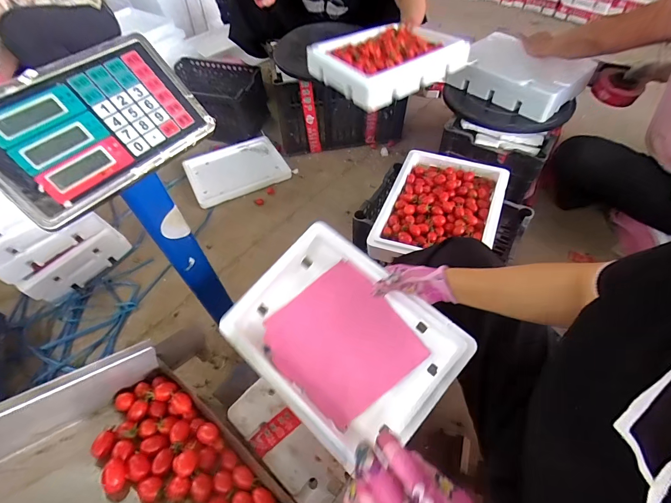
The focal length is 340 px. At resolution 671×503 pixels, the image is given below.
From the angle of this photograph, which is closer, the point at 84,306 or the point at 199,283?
the point at 199,283

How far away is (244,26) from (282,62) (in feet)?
1.006

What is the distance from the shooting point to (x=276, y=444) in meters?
0.581

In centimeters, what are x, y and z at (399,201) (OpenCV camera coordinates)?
(15.8, -12.4, 84.3)

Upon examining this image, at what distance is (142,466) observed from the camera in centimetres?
41.2

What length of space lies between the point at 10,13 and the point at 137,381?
46.85 inches

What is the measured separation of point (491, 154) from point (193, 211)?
964 millimetres

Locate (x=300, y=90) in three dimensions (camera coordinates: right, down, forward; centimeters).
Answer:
(-11.5, -52.9, 111.1)

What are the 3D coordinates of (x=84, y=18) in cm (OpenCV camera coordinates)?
(-85.5, -79.5, 115.7)

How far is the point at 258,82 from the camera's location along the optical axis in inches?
51.42

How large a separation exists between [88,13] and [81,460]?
4.631 feet

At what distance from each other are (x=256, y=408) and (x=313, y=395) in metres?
0.111

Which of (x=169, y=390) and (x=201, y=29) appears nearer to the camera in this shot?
(x=169, y=390)

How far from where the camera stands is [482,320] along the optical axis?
1.669 feet

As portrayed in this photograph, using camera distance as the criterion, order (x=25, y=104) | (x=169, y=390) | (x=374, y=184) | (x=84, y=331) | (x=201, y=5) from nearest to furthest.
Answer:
(x=25, y=104)
(x=169, y=390)
(x=84, y=331)
(x=374, y=184)
(x=201, y=5)

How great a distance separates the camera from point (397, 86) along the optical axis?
775 millimetres

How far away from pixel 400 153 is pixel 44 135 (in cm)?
114.4

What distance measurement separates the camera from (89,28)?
1171 mm

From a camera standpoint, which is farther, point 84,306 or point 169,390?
point 84,306

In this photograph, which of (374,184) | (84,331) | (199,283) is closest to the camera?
(199,283)

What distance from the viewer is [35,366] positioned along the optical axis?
2.882 feet

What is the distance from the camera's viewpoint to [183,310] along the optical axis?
38.19 inches

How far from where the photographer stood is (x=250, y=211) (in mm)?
1191
